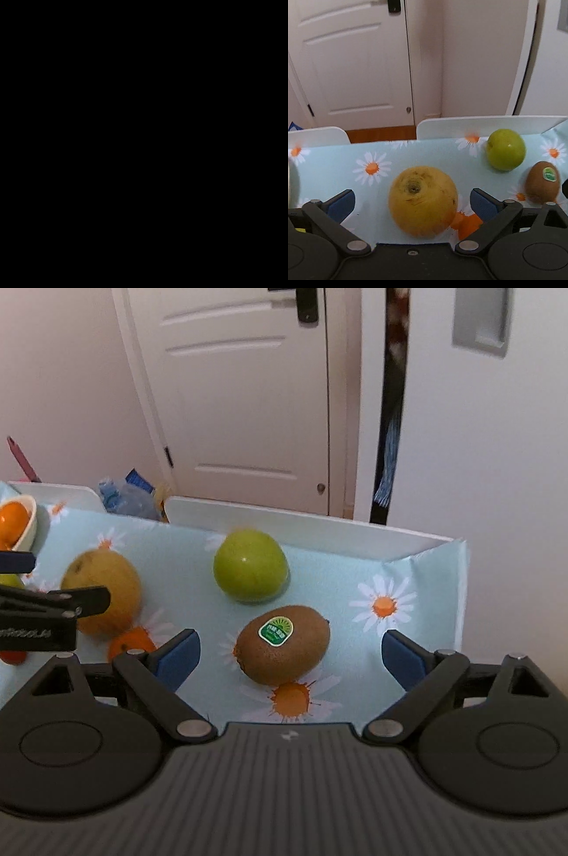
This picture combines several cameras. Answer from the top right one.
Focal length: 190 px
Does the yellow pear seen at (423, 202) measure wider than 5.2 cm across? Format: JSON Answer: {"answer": true}
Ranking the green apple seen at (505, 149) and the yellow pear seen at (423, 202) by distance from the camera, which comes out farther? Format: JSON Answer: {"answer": "green apple"}
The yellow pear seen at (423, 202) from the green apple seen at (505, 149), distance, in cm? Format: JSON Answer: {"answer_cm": 12.6}
